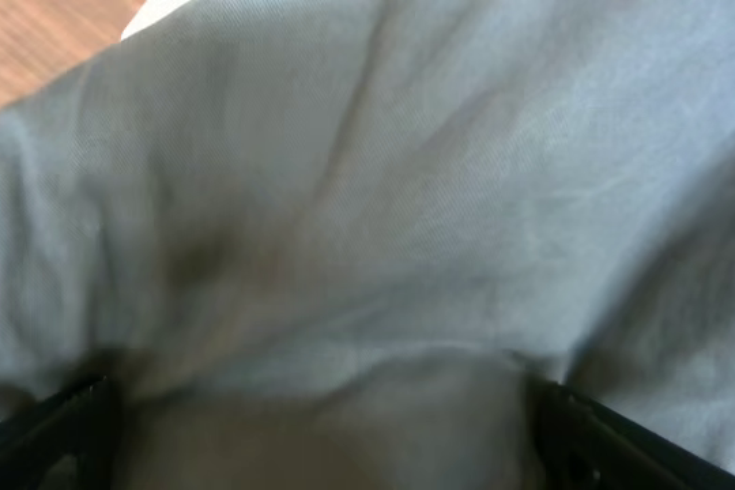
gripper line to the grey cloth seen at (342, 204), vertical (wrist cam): up: 0.038 meters
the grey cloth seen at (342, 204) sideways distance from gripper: right: 0.004 meters
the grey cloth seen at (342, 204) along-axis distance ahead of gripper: 0.019 meters
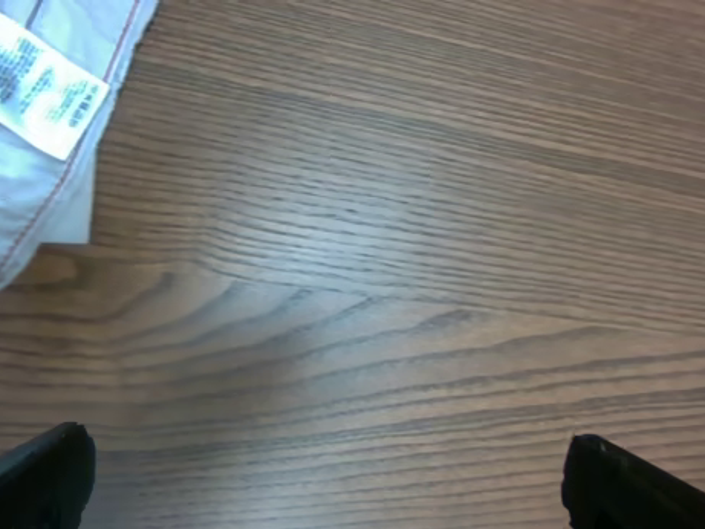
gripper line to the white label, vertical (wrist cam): up: 0.059 meters
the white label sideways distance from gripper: left: 0.115 meters
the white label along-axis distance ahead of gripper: 0.126 meters
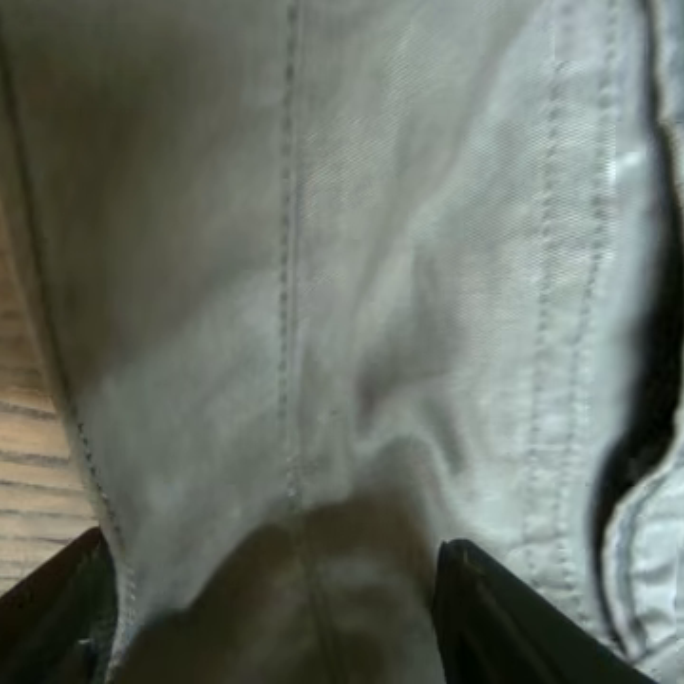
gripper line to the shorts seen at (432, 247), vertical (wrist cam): up: 0.040 meters
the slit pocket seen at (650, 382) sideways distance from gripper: right: 0.071 meters
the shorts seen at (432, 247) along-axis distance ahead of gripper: 0.032 meters
